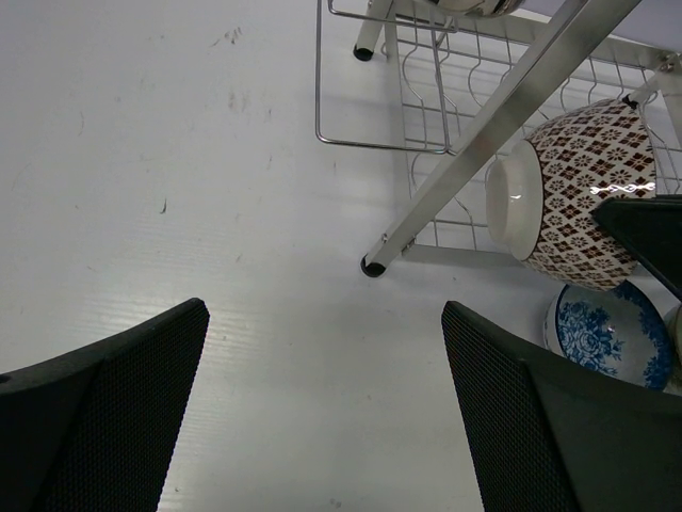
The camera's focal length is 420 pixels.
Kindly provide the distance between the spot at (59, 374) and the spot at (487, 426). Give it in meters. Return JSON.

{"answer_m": 0.096}

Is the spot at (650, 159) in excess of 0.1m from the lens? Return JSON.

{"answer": true}

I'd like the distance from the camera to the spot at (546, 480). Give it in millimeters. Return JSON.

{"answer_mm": 74}

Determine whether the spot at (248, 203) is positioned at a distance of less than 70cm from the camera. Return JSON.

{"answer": true}

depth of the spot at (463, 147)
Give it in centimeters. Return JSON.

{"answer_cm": 21.2}

